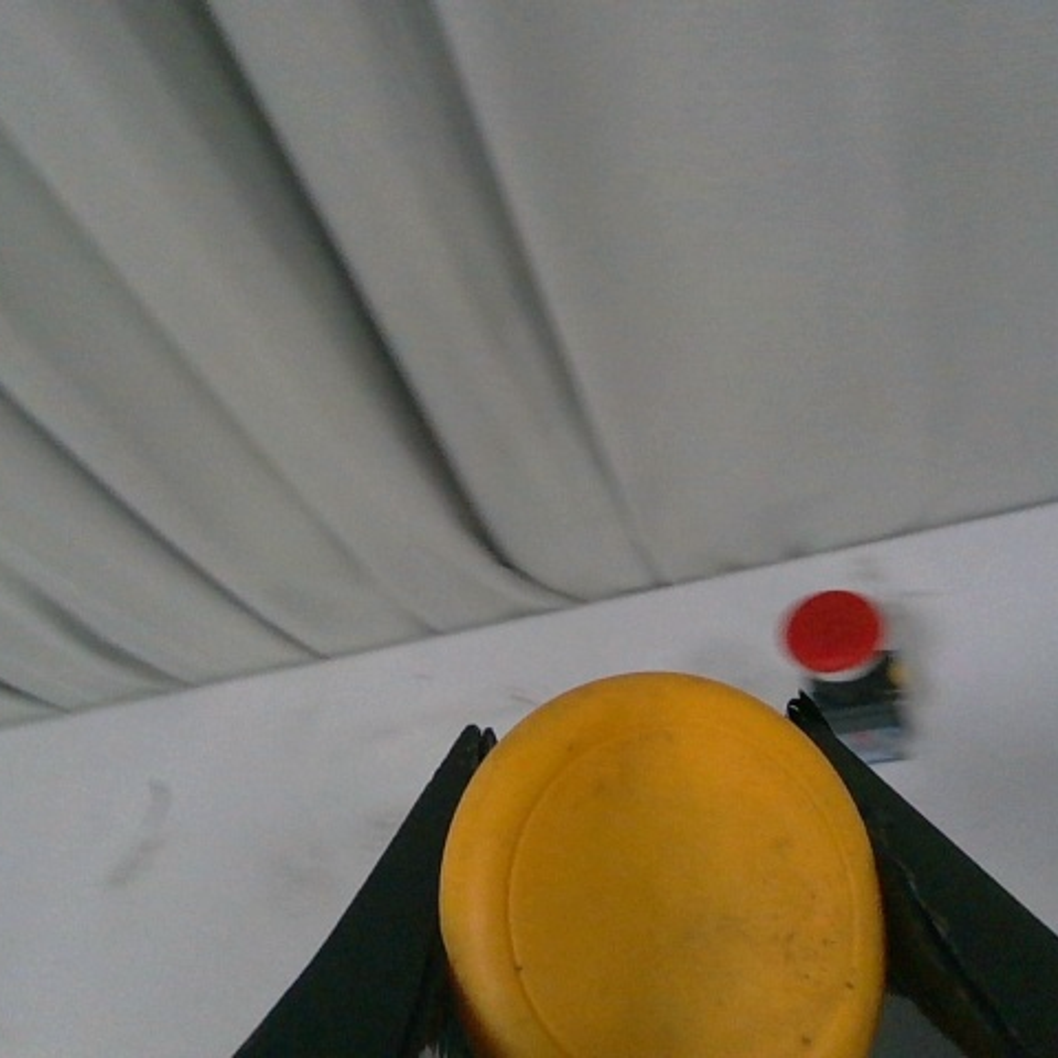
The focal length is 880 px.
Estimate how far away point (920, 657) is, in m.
0.387
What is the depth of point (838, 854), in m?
0.070
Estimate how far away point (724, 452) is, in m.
0.385
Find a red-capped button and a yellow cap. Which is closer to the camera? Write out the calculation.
Red-capped button: at (832, 627), depth ≈ 32.9 cm
Yellow cap: at (660, 891), depth ≈ 6.8 cm
Depths: 6.8 < 32.9
Answer: yellow cap
